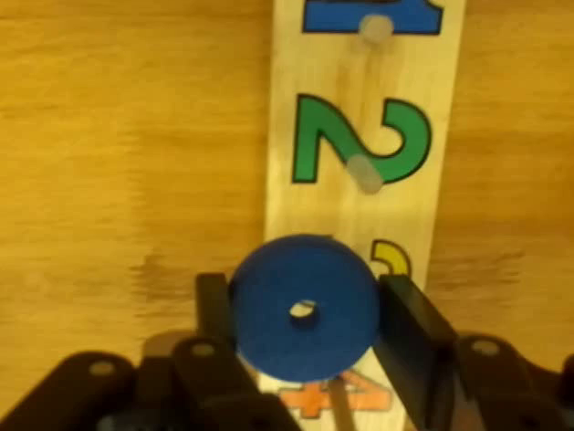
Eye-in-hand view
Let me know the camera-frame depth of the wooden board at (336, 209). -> 0.231 metres.
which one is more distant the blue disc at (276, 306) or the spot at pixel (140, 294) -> The spot at pixel (140, 294).
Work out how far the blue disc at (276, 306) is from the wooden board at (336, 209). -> 0.069 metres.
